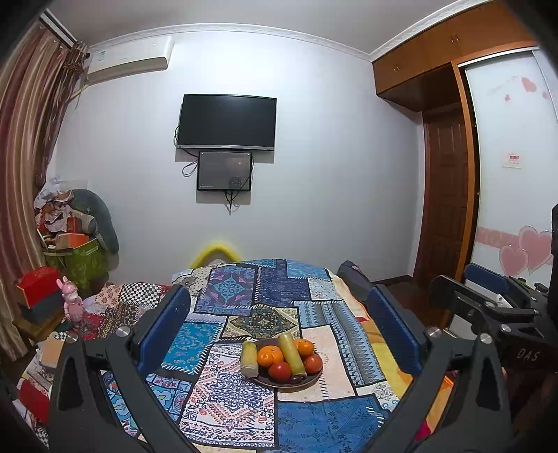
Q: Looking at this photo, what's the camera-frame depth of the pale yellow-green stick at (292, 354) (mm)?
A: 412mm from the camera.
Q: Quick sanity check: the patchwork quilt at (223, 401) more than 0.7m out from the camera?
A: Nope.
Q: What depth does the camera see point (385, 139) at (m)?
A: It's about 1.841m away.
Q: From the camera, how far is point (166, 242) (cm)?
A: Approximately 149.3cm.
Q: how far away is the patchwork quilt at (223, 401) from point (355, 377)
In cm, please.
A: It's about 29.5cm.
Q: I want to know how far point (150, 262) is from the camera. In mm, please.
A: It's 1478mm away.
